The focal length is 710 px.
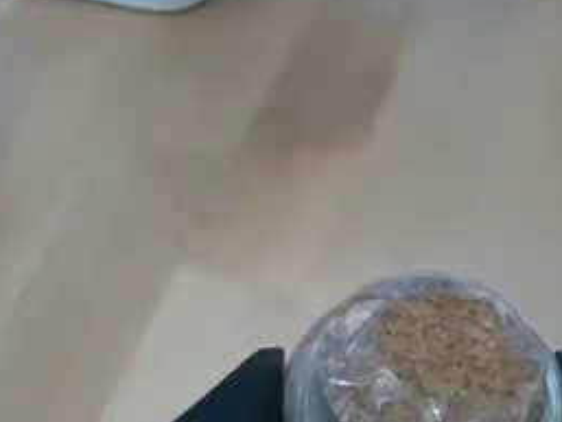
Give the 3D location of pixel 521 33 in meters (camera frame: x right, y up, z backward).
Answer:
(0.101, 0.074, -0.297)

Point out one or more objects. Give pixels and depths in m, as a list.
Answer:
- small cork-topped spice jar (427, 407): 0.085 m

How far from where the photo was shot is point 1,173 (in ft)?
0.93

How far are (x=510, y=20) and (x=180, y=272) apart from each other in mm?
178

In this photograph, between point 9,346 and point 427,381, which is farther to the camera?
point 9,346

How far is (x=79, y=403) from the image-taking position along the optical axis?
219 mm

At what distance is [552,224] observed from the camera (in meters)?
0.24

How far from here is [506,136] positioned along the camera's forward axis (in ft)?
0.86

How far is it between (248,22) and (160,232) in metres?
0.12

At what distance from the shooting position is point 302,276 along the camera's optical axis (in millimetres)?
237

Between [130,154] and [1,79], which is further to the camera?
[1,79]

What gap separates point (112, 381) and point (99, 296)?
33 millimetres

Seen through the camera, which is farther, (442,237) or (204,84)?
(204,84)

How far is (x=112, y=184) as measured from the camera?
0.897 ft

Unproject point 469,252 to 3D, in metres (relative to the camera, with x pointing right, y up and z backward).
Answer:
(0.063, -0.014, -0.234)

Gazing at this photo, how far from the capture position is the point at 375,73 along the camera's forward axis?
293 mm

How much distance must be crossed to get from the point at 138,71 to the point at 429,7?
12.9cm

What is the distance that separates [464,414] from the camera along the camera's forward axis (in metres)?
0.08
